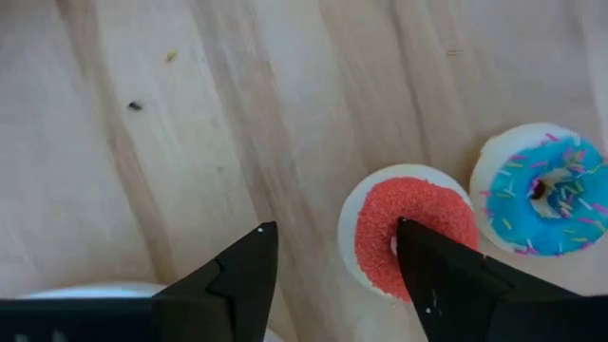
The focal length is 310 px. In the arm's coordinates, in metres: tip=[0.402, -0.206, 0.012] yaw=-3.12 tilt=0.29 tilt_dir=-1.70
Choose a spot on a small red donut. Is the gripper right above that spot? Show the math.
Small red donut: at (378, 218)
Where the gripper would land: (332, 223)
Gap right in the picture ~ 0.014 m
Gap up in the picture ~ 0.004 m
Picture right, in the arm's axes = (cos(yaw), sin(yaw)) = (cos(-3.12), sin(-3.12)) = (-1.000, -0.022)
Picture up, in the arm's axes = (-sin(yaw), cos(yaw)) = (0.022, -1.000)
Move = gap right * picture right + gap up * picture up = 0.014 * (-1.000, -0.022) + 0.004 * (0.022, -1.000) = (-0.014, -0.004) m
Goal = tip + move = (0.402, -0.206) + (-0.014, -0.004) = (0.388, -0.210) m
Length of the move = sqrt((-0.014)**2 + (-0.004)**2) = 0.015 m
Lined up (within 0.02 m)? 0.015 < 0.02, so yes
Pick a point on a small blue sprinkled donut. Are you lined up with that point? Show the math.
Small blue sprinkled donut: at (541, 186)
Where the gripper would land: (332, 223)
Gap right in the picture ~ 0.080 m
Gap up in the picture ~ 0.013 m
Picture right, in the arm's axes = (cos(yaw), sin(yaw)) = (cos(-3.12), sin(-3.12)) = (-1.000, -0.022)
Picture up, in the arm's axes = (-sin(yaw), cos(yaw)) = (0.022, -1.000)
Move = gap right * picture right + gap up * picture up = 0.080 * (-1.000, -0.022) + 0.013 * (0.022, -1.000) = (-0.080, -0.015) m
Goal = tip + move = (0.402, -0.206) + (-0.080, -0.015) = (0.322, -0.221) m
Length of the move = sqrt((-0.080)**2 + (-0.015)**2) = 0.081 m
Lined up (within 0.02 m)? 0.081 >= 0.02, so no
